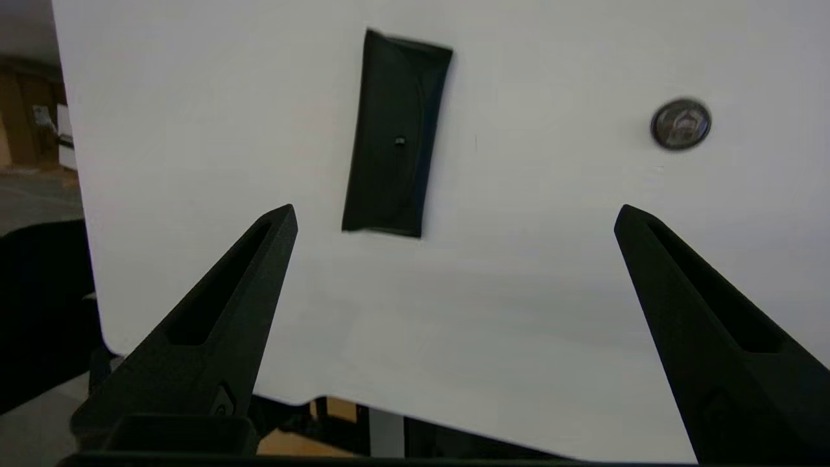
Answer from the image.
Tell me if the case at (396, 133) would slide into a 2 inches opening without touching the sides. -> No.
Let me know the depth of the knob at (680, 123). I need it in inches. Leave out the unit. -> 11.4
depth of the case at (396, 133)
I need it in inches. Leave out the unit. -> 13.8
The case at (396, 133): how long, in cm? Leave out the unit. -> 16.6
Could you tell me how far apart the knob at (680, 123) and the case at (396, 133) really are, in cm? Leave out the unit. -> 21.0
